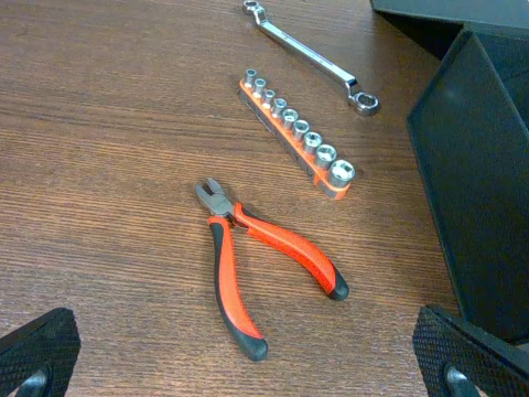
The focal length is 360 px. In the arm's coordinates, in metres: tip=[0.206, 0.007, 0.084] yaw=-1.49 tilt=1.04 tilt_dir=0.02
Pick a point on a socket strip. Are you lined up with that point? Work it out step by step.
Socket strip: pixel (330, 171)
Spot straight below the gripper: (224, 375)
Error right in the picture ≈ 0.061 m
Error up in the picture ≈ 0.118 m
Picture right, in the arm's axes = (cos(yaw), sin(yaw)) = (cos(-1.49), sin(-1.49)) = (0.081, -0.997)
Picture up, in the arm's axes = (-sin(yaw), cos(yaw)) = (0.997, 0.081)
Move = error right × picture right + error up × picture up = 0.061 × (0.081, -0.997) + 0.118 × (0.997, 0.081) = (0.123, -0.051) m
Goal = tip + move = (0.206, 0.007) + (0.123, -0.051) = (0.329, -0.044) m
Distance to move = √(0.123² + (-0.051)²) = 0.133 m
Lined up (within 0.02 m)? 0.133 ≥ 0.02, so no
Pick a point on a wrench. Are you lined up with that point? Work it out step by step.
Wrench: pixel (364, 100)
Spot straight below the gripper: (224, 375)
Error right in the picture ≈ 0.103 m
Error up in the picture ≈ 0.203 m
Picture right, in the arm's axes = (cos(yaw), sin(yaw)) = (cos(-1.49), sin(-1.49)) = (0.081, -0.997)
Picture up, in the arm's axes = (-sin(yaw), cos(yaw)) = (0.997, 0.081)
Move = error right × picture right + error up × picture up = 0.103 × (0.081, -0.997) + 0.203 × (0.997, 0.081) = (0.211, -0.086) m
Goal = tip + move = (0.206, 0.007) + (0.211, -0.086) = (0.417, -0.079) m
Distance to move = √(0.211² + (-0.086)²) = 0.228 m
Lined up (within 0.02 m)? 0.228 ≥ 0.02, so no
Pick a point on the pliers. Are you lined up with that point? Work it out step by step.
Pliers: pixel (229, 213)
Spot straight below the gripper: (224, 375)
Error right in the picture ≈ -0.002 m
Error up in the picture ≈ 0.087 m
Picture right, in the arm's axes = (cos(yaw), sin(yaw)) = (cos(-1.49), sin(-1.49)) = (0.081, -0.997)
Picture up, in the arm's axes = (-sin(yaw), cos(yaw)) = (0.997, 0.081)
Move = error right × picture right + error up × picture up = -0.002 × (0.081, -0.997) + 0.087 × (0.997, 0.081) = (0.087, 0.009) m
Goal = tip + move = (0.206, 0.007) + (0.087, 0.009) = (0.293, 0.016) m
Distance to move = √(0.087² + 0.009²) = 0.087 m
Lined up (within 0.02 m)? 0.087 ≥ 0.02, so no
